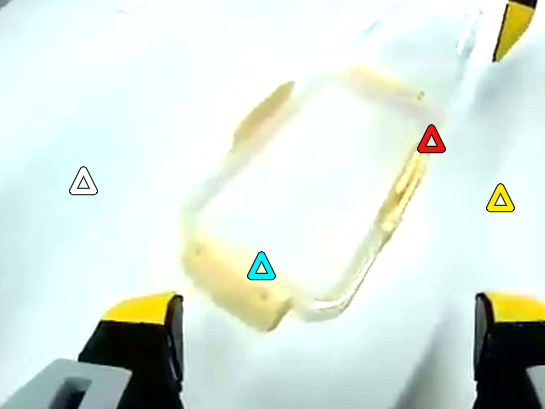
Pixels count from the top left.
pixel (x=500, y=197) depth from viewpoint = 18.0 cm
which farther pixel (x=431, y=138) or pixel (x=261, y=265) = pixel (x=431, y=138)
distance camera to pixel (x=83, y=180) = 22.0 cm
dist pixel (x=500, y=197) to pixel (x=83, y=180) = 29.5 cm
